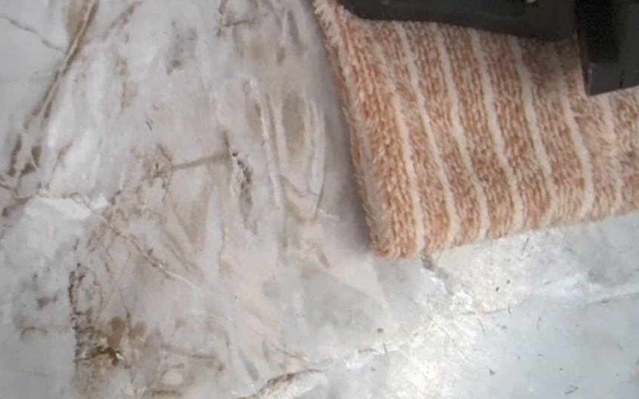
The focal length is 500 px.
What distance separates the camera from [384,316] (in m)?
0.214

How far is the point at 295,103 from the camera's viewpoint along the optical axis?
215 millimetres

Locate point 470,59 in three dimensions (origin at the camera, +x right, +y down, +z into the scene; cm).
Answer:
(5.5, -5.0, 22.3)

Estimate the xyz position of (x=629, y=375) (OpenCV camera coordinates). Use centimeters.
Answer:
(12.2, 6.9, 23.4)

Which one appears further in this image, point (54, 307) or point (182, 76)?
point (182, 76)

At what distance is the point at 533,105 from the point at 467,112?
0.025 meters

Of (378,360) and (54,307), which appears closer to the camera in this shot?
(54,307)

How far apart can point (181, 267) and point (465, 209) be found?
0.376 feet

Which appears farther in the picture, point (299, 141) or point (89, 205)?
point (299, 141)

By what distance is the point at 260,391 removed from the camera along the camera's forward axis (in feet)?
0.658

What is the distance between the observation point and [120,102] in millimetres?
199

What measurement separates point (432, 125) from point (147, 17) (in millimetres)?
122

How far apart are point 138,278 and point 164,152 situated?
0.164 feet

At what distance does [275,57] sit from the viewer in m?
0.215

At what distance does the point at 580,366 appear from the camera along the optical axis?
0.754 feet

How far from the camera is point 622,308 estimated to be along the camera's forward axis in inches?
9.28

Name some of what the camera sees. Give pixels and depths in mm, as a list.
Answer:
- cloth [527, 160]: 223 mm

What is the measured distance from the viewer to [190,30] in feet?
0.685
